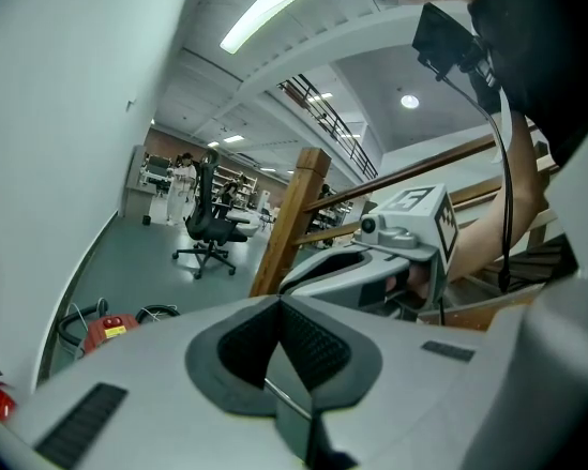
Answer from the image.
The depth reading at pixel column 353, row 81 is 3.22 m.
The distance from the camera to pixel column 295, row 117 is 2.70 m.
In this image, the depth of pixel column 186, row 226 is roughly 1.33 m.
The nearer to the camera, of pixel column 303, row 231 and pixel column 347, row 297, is pixel column 347, row 297.
